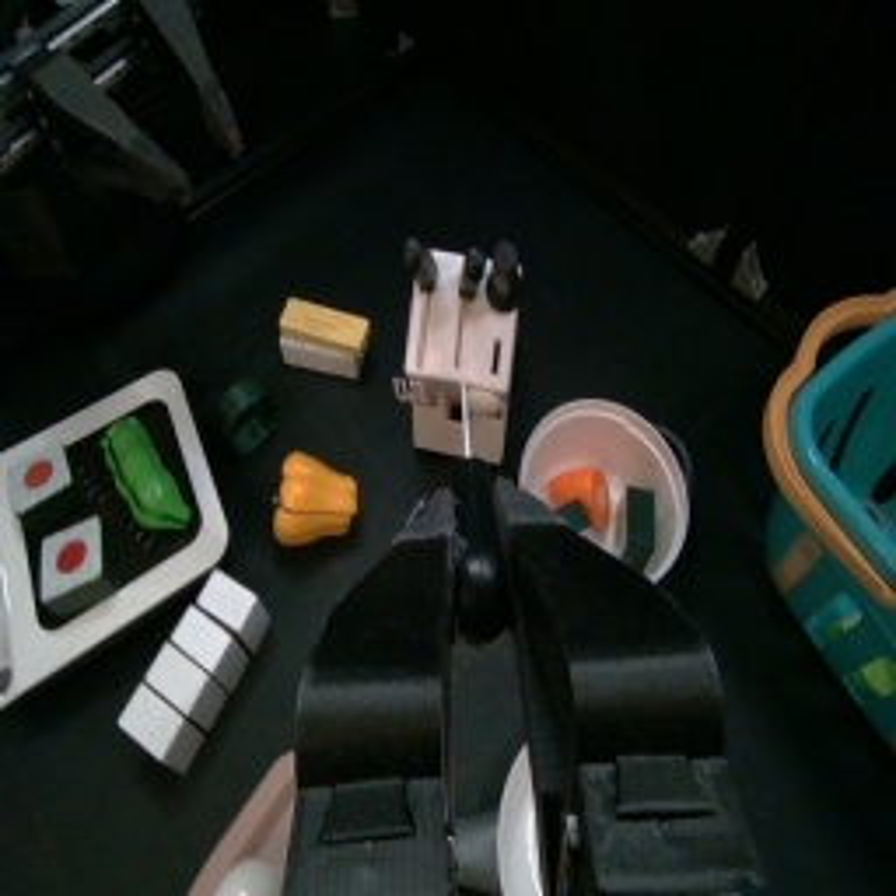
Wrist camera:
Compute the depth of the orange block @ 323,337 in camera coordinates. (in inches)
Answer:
Around 17.9 inches.
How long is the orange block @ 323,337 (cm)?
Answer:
Probably 7.8 centimetres.
